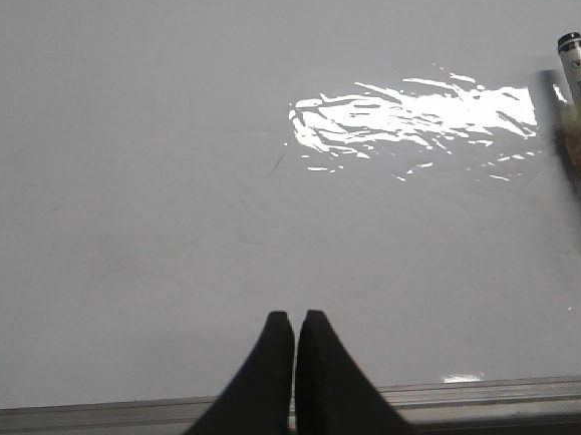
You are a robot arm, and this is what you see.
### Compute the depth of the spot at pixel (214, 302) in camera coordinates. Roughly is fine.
274 millimetres.

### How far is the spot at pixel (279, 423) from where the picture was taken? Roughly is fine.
71 millimetres.

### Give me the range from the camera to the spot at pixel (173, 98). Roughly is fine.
306 millimetres.

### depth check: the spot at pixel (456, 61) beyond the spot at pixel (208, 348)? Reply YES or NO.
YES.

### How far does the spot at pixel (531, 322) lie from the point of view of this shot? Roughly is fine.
267 millimetres.

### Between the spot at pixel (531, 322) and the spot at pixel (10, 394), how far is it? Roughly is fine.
273 millimetres.

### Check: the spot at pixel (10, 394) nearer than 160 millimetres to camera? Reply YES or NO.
NO.

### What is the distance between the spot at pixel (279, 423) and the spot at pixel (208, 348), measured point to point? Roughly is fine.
205 millimetres.

